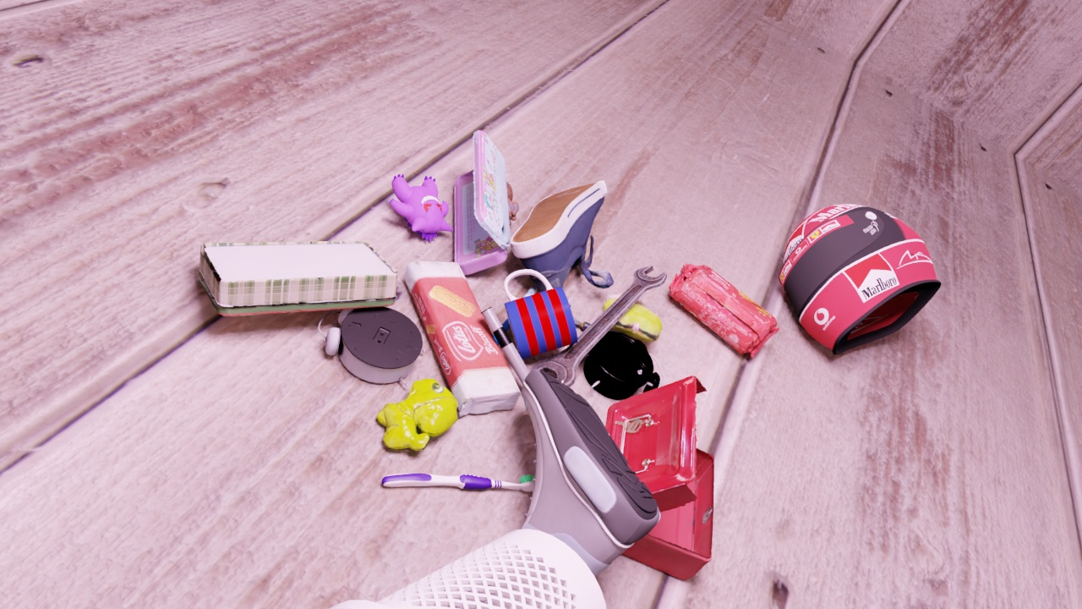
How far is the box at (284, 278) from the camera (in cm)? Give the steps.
Endpoints: (197, 279), (397, 274)
Actual span ≈ 23.0 cm
Apparent span = √((397 - 197)² + (279 - 274)²) = 200 px
Focal length ≈ 780 px
Depth = focal length × actual span / apparent span = 780 × 23.0 / 200 = 89.7 cm
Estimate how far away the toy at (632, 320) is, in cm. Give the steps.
Endpoints: (603, 305), (662, 330)
Actual span ≈ 9.1 cm
Apparent span = √((662 - 603)² + (330 - 305)²) = 64 px
Depth = focal length × actual span / apparent span = 780 × 9.1 / 64 = 110.9 cm
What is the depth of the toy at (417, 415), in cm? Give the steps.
Endpoints: (383, 445), (450, 391)
Actual span ≈ 9.6 cm
Apparent span = √((450 - 383)² + (445 - 391)²) = 86 px
Depth = focal length × actual span / apparent span = 780 × 9.6 / 86 = 87.1 cm
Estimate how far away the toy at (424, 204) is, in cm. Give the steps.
Endpoints: (427, 176), (427, 241)
Actual span ≈ 9.2 cm
Apparent span = 241 - 176 = 65 px
Depth = focal length × actual span / apparent span = 780 × 9.2 / 65 = 110.4 cm
